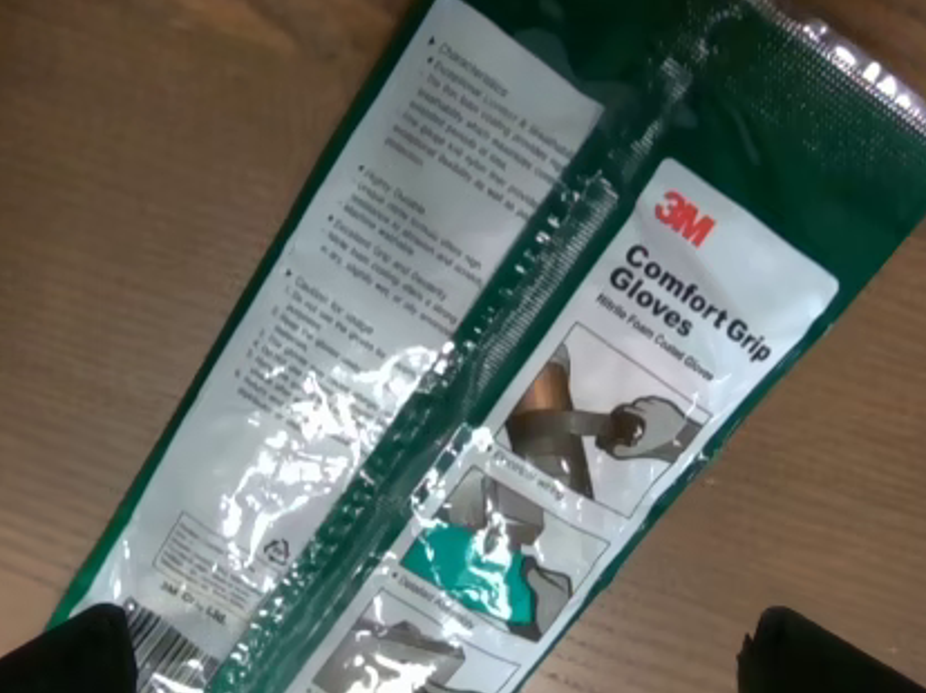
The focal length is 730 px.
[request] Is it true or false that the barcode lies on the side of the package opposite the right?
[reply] true
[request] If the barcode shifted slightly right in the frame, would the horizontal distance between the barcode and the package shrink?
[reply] yes
